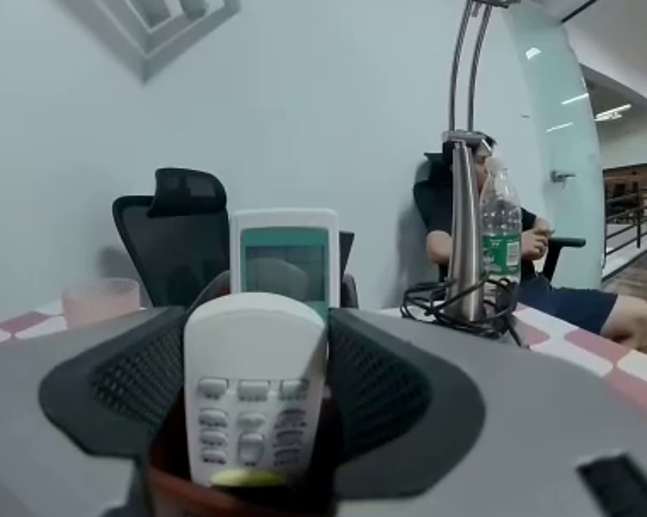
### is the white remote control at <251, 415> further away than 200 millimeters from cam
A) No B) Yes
A

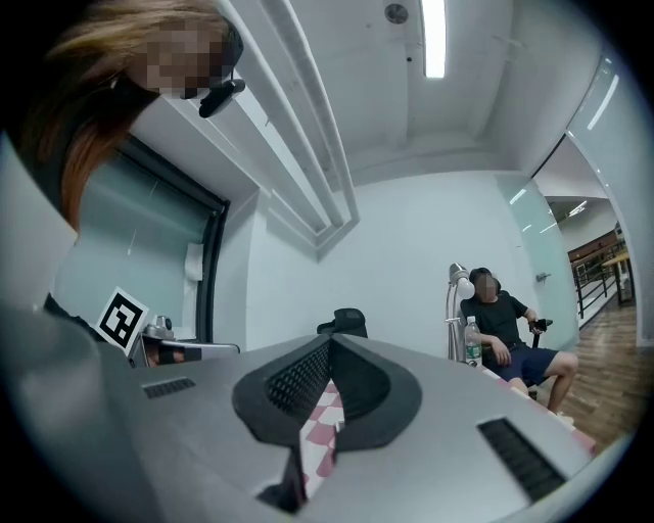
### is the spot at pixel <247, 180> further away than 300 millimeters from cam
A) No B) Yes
B

